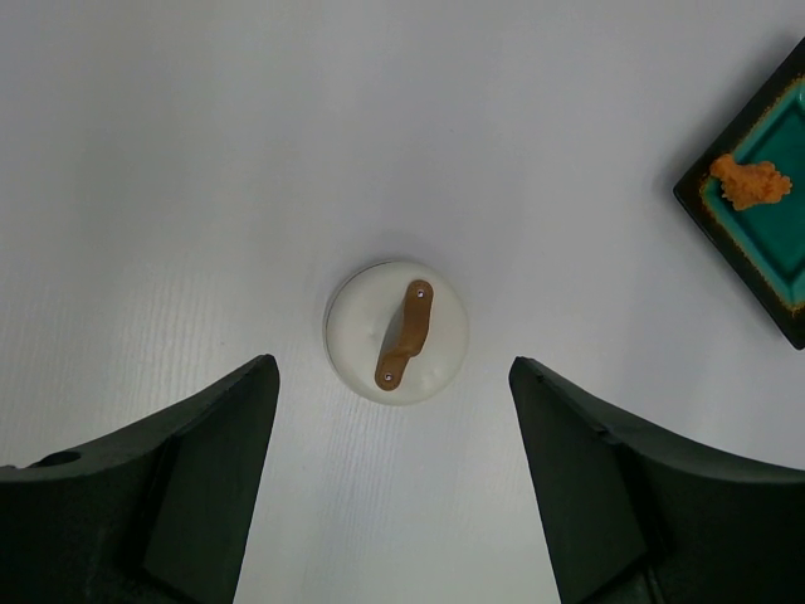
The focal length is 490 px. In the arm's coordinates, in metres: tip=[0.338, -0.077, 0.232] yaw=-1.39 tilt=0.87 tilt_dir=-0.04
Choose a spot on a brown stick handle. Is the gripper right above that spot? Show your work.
Brown stick handle: at (393, 364)
Where the gripper would land: (328, 324)
Error right in the picture ≈ 0.042 m
Error up in the picture ≈ -0.027 m
Picture right, in the arm's axes = (cos(yaw), sin(yaw)) = (cos(-1.39), sin(-1.39)) = (0.180, -0.984)
Picture up, in the arm's axes = (-sin(yaw), cos(yaw)) = (0.984, 0.180)
Move = error right × picture right + error up × picture up = 0.042 × (0.180, -0.984) + (-0.027) × (0.984, 0.180) = (-0.019, -0.046) m
Target = tip + move = (0.338, -0.077) + (-0.019, -0.046) = (0.319, -0.123) m
Distance to move = √((-0.019)² + (-0.046)²) = 0.050 m
Lined up (within 0.02 m)? 0.050 ≥ 0.02, so no
